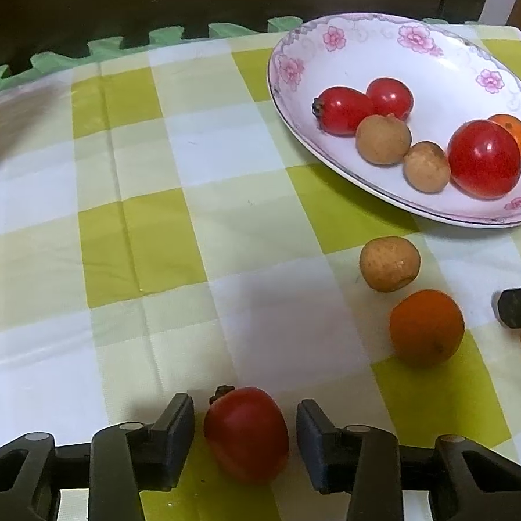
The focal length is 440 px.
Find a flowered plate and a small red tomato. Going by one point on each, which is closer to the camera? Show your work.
Flowered plate: at (457, 83), depth ≈ 25.0 cm
Small red tomato: at (244, 426), depth ≈ 14.2 cm
Comparison: 14.2 < 25.0
Answer: small red tomato
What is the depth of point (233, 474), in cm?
14.7
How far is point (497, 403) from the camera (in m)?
0.177
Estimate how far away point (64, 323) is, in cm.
18.4
